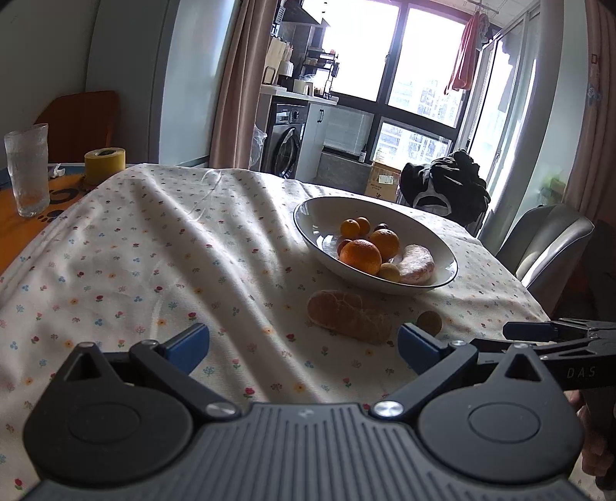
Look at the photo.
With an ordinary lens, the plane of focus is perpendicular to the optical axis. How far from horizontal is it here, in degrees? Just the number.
60
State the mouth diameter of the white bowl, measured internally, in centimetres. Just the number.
20
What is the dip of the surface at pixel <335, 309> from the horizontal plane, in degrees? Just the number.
37
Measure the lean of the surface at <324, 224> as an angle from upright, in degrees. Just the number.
54
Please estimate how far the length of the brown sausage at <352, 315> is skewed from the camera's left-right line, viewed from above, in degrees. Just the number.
15
